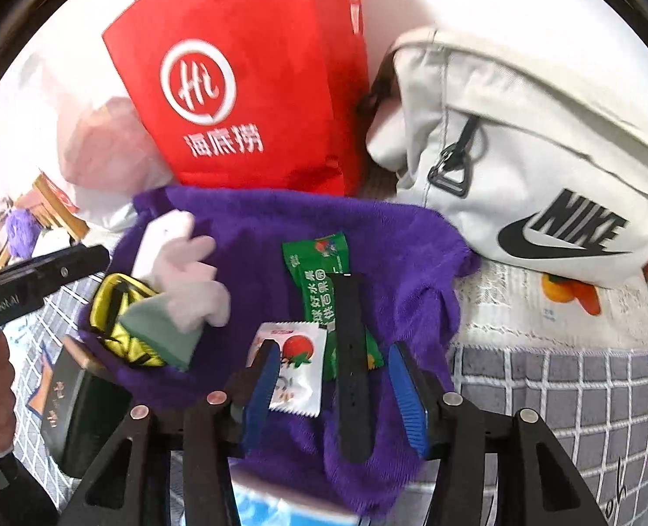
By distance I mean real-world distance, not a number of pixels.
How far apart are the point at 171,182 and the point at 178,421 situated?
334 millimetres

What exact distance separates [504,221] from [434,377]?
0.145 m

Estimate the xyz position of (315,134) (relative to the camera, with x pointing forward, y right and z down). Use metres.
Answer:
(0.194, -0.007, -0.101)

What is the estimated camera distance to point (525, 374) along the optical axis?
143mm

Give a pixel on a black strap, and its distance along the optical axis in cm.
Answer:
[351, 352], 16.9 cm

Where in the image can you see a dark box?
(81, 409)

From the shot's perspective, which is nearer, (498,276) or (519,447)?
(519,447)

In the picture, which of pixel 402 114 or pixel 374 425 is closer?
pixel 374 425

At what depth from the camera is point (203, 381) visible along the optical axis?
0.178 m

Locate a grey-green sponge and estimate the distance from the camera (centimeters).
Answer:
(163,330), 16.8 centimeters

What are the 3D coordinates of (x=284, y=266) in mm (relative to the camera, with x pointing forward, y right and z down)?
(229, -34, 3)

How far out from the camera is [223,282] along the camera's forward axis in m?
0.233

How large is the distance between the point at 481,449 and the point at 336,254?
18.9 centimetres

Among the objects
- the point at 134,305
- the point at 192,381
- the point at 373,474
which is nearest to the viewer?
the point at 373,474

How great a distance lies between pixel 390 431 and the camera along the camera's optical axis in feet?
0.412

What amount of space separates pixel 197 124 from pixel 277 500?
11.34 inches

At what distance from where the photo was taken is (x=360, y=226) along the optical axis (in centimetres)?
22.5

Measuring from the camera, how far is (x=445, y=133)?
165 millimetres

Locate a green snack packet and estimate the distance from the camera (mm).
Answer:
(316, 278), 214 mm

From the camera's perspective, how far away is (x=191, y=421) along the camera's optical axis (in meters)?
0.060

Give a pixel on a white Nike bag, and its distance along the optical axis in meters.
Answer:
[525, 155], 0.131 meters

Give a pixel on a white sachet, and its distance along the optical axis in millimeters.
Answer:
(298,365), 164 millimeters

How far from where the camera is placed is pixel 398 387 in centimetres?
9.4
